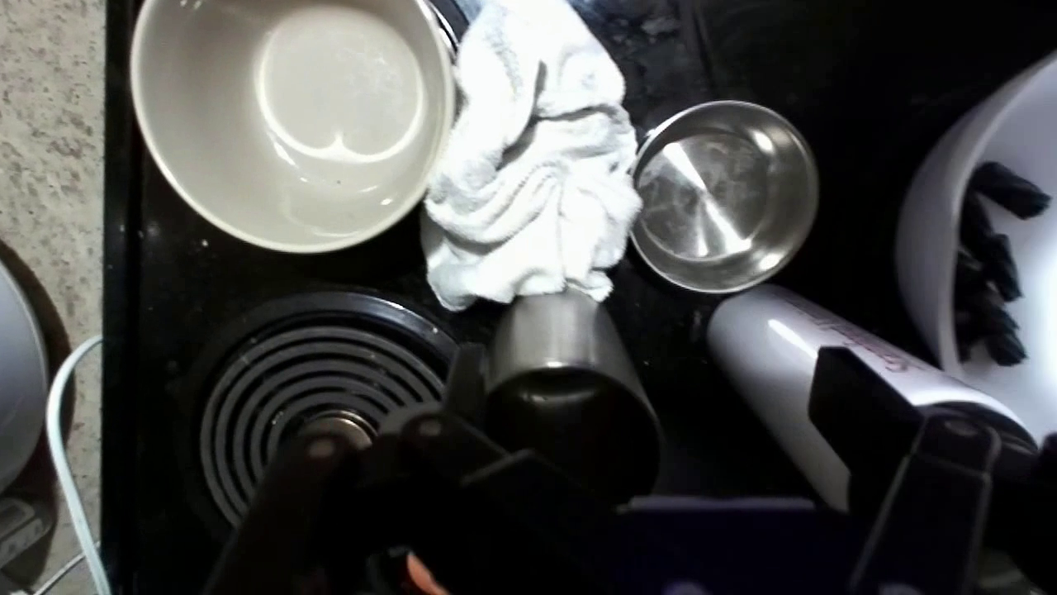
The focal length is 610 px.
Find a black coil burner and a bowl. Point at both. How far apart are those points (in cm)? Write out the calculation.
Black coil burner: at (343, 360), depth ≈ 40.9 cm
Bowl: at (724, 174), depth ≈ 37.3 cm
Offset in the image plane ≈ 27.3 cm
Depth offset = 40.9 − 37.3 = 3.6 cm
Distance = √(offset in the image plane² + depth offset²) = √(27.3² + 3.6²) = 27.5 cm
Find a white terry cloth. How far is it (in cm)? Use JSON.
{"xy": [533, 203], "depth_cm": 31.0}
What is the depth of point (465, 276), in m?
0.339
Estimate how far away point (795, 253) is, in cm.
36.9
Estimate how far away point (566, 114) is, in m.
0.331
